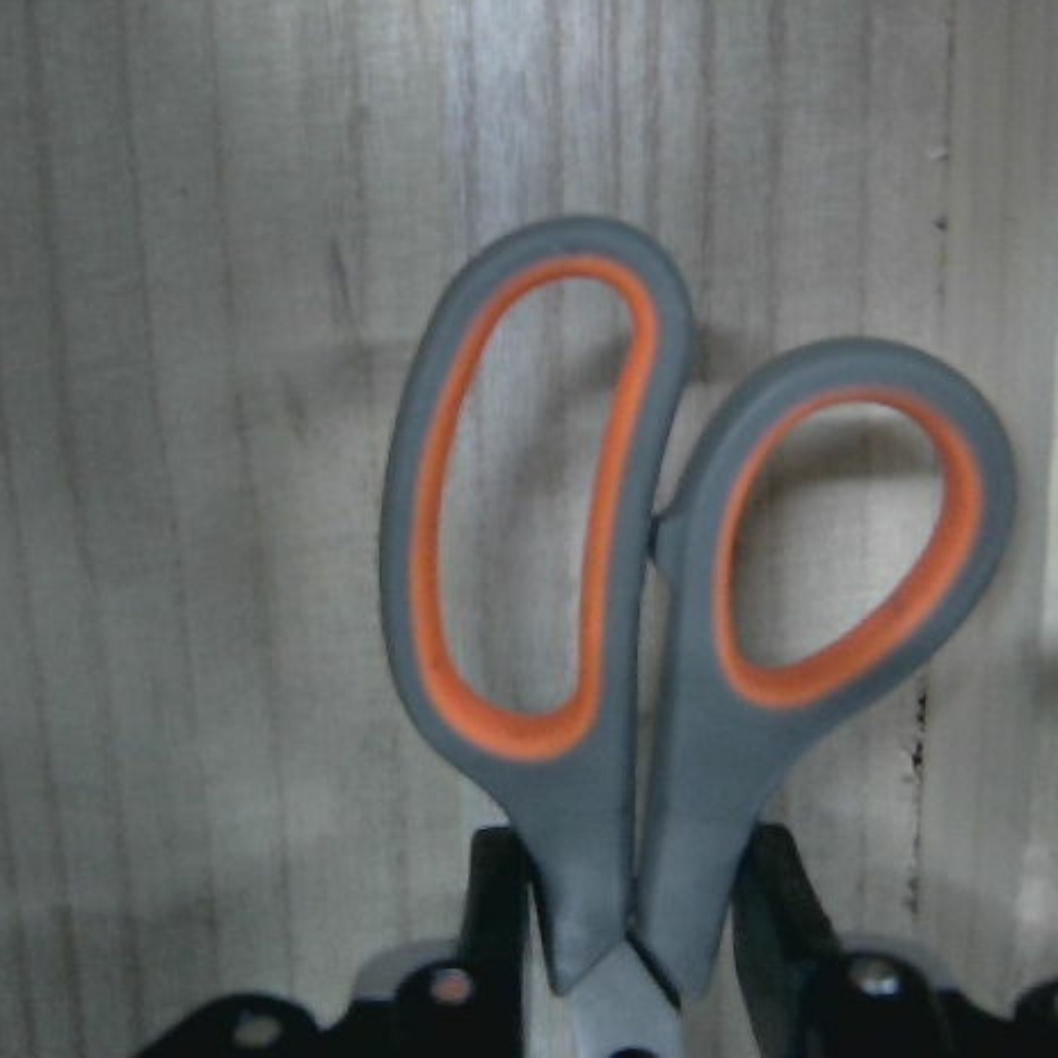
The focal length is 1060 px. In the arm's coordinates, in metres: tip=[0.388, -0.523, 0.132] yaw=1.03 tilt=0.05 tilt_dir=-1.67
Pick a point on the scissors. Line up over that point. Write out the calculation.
Scissors: pixel (629, 926)
Where the gripper would land: (629, 892)
Offset right in the image ≈ -0.001 m
Offset up in the image ≈ 0.005 m, after correcting for the viewing angle (in raw pixels, the point is below the landing spot)
Image right, in the arm's axes = (cos(yaw), sin(yaw)) = (cos(1.03), sin(1.03)) = (0.515, 0.857)
Image up, in the arm's axes = (-sin(yaw), cos(yaw)) = (-0.857, 0.515)
Move = offset right × image right + offset up × image up = -0.001 × (0.515, 0.857) + 0.005 × (-0.857, 0.515) = (-0.005, 0.002) m
Goal = tip + move = (0.388, -0.523) + (-0.005, 0.002) = (0.383, -0.521) m
Length of the move = √((-0.005)² + 0.002²) = 0.005 m
Lined up before the move (within 0.02 m)? 0.005 < 0.02, so yes
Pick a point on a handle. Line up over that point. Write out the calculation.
Handle: pixel (554, 766)
Where the gripper would land: (629, 892)
Offset right in the image ≈ -0.010 m
Offset up in the image ≈ 0.028 m
Image right, in the arm's axes = (cos(yaw), sin(yaw)) = (cos(1.03), sin(1.03)) = (0.515, 0.857)
Image up, in the arm's axes = (-sin(yaw), cos(yaw)) = (-0.857, 0.515)
Move = offset right × image right + offset up × image up = -0.010 × (0.515, 0.857) + 0.028 × (-0.857, 0.515) = (-0.029, 0.006) m
Goal = tip + move = (0.388, -0.523) + (-0.029, 0.006) = (0.359, -0.517) m
Length of the move = √((-0.029)² + 0.006²) = 0.030 m
Lined up before the move (within 0.02 m)? 0.030 ≥ 0.02, so no
